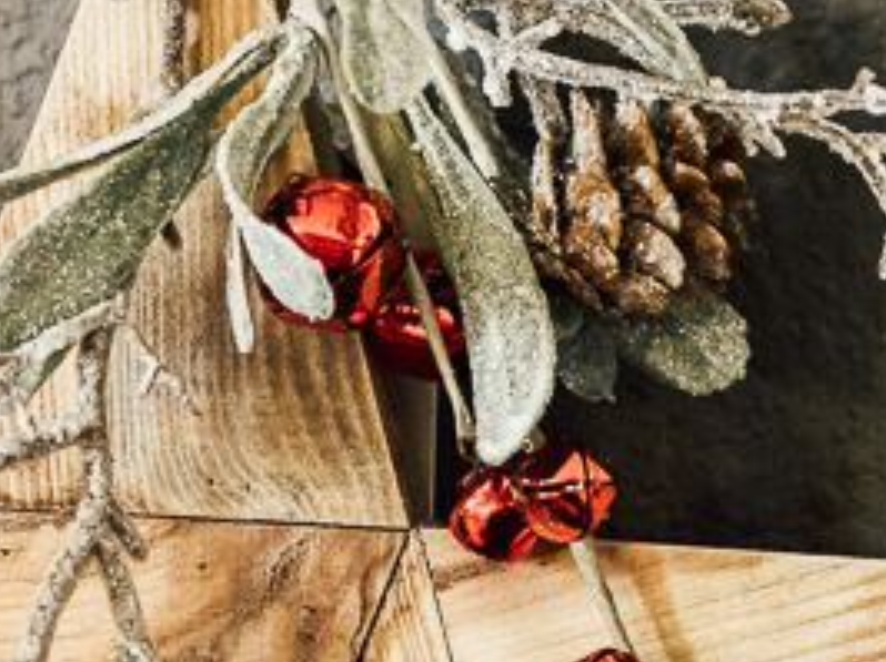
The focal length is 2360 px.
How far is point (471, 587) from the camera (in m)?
0.483
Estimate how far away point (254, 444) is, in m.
0.487
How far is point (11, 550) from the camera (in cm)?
49.7
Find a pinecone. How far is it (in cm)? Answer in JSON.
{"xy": [637, 204], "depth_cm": 47.4}
